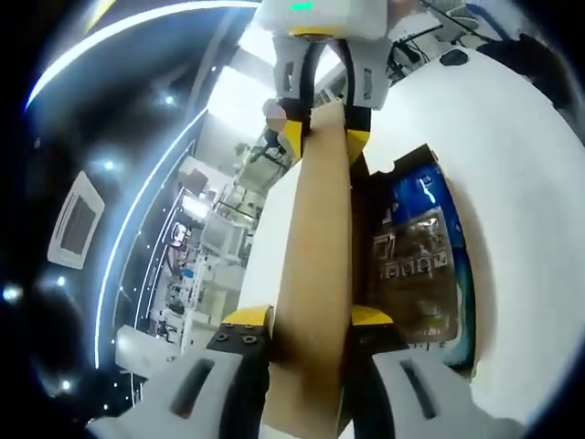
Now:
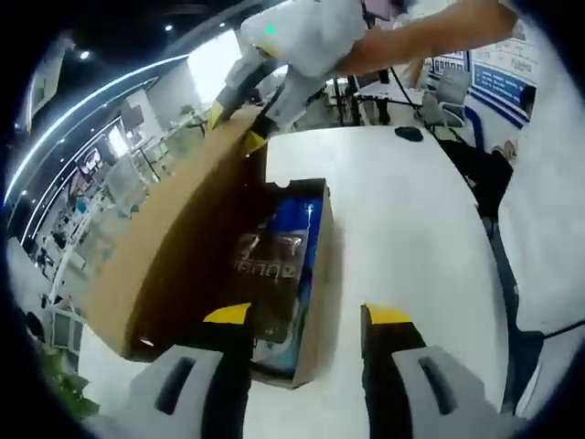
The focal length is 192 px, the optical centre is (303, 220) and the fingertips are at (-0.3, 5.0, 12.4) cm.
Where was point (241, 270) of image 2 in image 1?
[390, 276]
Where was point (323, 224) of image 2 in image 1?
[452, 192]
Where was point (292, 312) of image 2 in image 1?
[457, 301]
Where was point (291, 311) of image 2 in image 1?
[456, 300]
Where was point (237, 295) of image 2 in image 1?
[395, 305]
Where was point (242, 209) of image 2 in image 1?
[360, 213]
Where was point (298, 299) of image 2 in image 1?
[459, 285]
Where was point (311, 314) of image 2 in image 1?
[477, 295]
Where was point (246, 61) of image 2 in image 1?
[286, 61]
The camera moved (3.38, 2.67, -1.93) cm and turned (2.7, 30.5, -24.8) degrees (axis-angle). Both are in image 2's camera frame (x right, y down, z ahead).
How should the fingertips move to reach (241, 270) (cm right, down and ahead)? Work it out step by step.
Match in image 1: (390, 276)
Lens distortion: too large to triangulate
Depth ≈ 24.9 cm
Right of the camera ≈ -8.6 cm
Down from the camera ≈ 6.8 cm
From the fingertips = (right, down, depth) - fingertips = (-8.6, 6.8, 24.9) - (-0.3, 5.0, 12.4) = (-8.3, 1.8, 12.5) cm
If I closed now, would that point be between the fingertips? no
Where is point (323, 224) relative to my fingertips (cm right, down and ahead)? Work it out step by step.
Match in image 1: (452, 192)
Lens distortion: too large to triangulate
Depth ≈ 26.6 cm
Right of the camera = (x - centre x) · depth / focal length = (323 - 303) · 26.6 / 192 = 2.8 cm
Down from the camera = (y - centre y) · depth / focal length = (224 - 220) · 26.6 / 192 = 0.6 cm
From the fingertips = (right, down, depth) - fingertips = (2.8, 0.6, 26.6) - (-0.3, 5.0, 12.4) = (3.1, -4.4, 14.2) cm
If I closed now, would that point be between the fingertips? no
